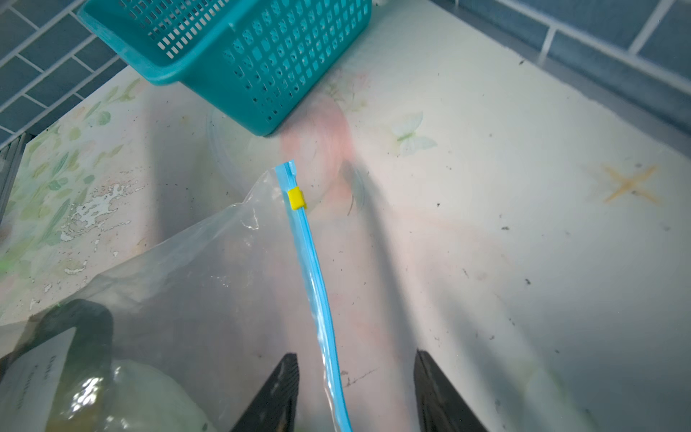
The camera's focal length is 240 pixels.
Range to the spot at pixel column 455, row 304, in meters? 0.160
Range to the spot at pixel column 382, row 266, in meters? 0.183
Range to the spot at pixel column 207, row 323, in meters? 0.210
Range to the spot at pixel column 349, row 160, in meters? 0.229
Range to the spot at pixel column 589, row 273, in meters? 0.145
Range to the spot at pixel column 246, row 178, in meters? 0.262
